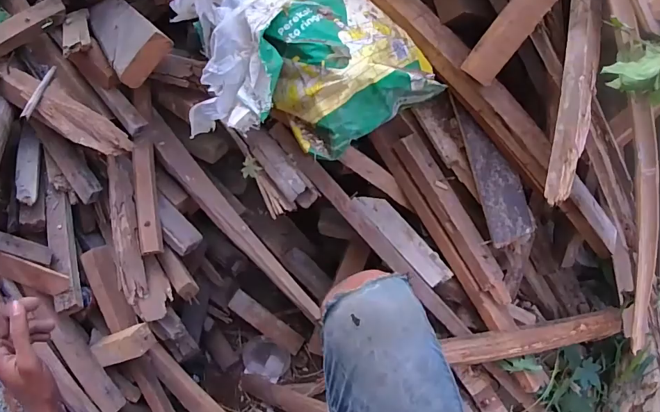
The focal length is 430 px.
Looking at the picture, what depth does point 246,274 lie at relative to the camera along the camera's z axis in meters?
1.184

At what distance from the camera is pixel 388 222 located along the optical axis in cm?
92.1

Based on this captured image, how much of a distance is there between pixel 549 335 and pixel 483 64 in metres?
0.579

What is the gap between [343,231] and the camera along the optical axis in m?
0.964

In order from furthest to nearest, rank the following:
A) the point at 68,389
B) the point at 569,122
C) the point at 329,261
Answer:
the point at 329,261 → the point at 68,389 → the point at 569,122

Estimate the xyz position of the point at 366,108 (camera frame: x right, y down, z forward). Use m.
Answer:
(0.057, -0.162, 0.694)

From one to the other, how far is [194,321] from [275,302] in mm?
248

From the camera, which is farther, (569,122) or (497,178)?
(497,178)

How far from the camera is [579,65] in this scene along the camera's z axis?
58.1 centimetres

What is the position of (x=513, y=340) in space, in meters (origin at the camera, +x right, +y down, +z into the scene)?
(0.385, 0.284, 0.815)

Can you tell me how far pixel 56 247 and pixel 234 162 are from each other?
1.803 ft

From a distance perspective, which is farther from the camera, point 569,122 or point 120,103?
point 120,103

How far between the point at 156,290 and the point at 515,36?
33.12 inches

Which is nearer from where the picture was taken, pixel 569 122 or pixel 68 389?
pixel 569 122

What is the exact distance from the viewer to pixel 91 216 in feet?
3.162

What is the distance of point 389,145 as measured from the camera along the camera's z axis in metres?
0.881

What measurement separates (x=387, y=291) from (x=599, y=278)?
4.075 feet

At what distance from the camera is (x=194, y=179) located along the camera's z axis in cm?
90.6

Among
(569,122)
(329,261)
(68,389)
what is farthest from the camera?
(329,261)

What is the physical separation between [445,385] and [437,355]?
0.100 ft

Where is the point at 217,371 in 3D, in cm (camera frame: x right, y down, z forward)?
(-35.6, 49.1, 120.3)

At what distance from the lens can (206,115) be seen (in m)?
0.695

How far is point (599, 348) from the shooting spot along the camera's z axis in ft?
3.281
